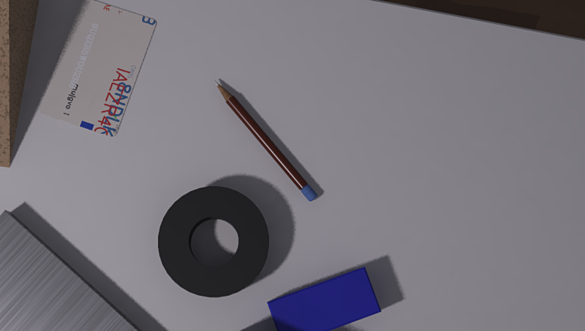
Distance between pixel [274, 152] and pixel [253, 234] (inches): 2.3 inches
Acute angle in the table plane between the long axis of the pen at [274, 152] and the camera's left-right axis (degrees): 50 degrees
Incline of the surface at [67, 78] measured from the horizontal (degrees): 0 degrees
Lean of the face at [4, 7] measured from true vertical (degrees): 57 degrees
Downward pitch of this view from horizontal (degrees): 81 degrees
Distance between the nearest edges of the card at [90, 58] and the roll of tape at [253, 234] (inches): 2.5 inches
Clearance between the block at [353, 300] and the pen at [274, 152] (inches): 2.1 inches
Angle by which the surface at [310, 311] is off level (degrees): 0 degrees
